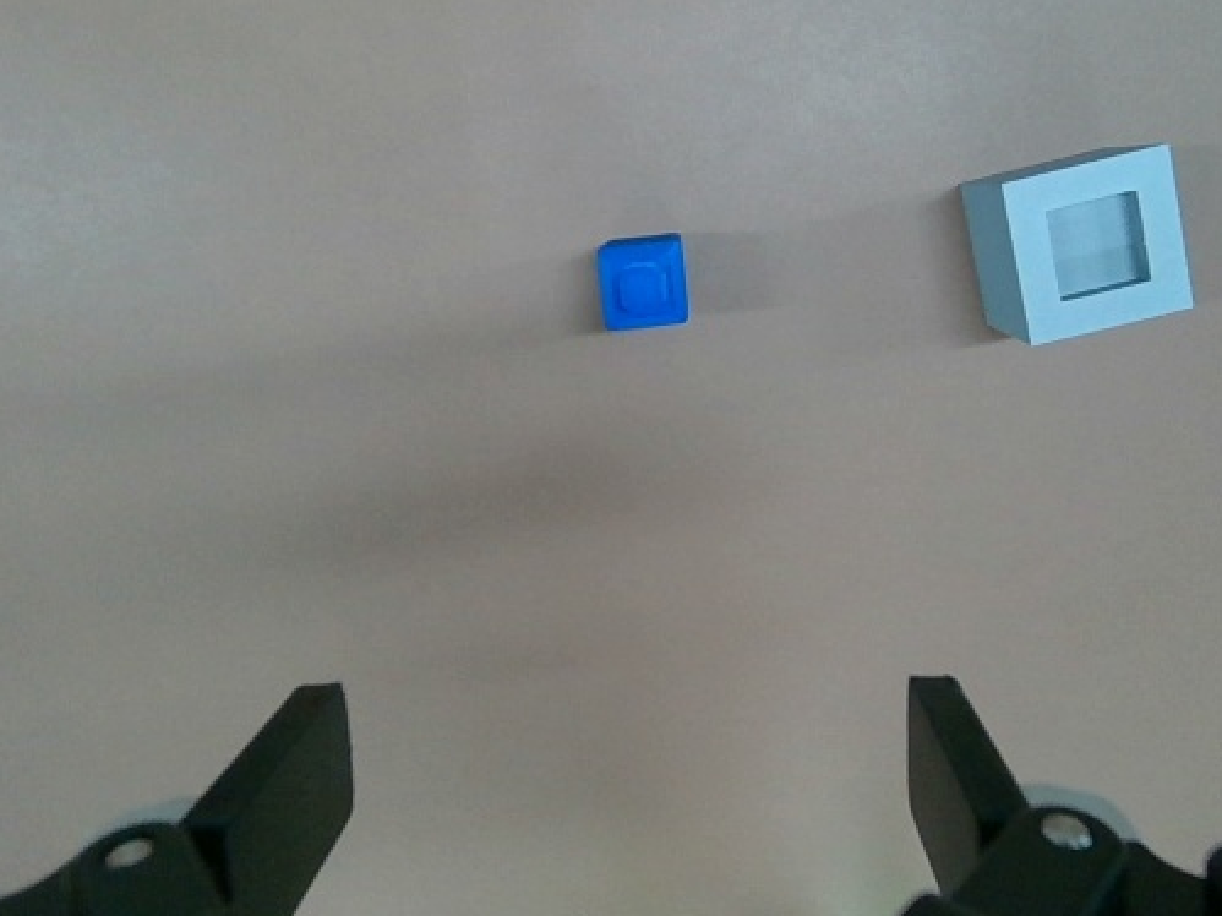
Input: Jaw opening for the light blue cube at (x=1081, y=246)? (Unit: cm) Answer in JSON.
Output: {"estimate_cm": 11.1}
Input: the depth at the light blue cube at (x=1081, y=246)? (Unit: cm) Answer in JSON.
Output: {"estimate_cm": 51.0}
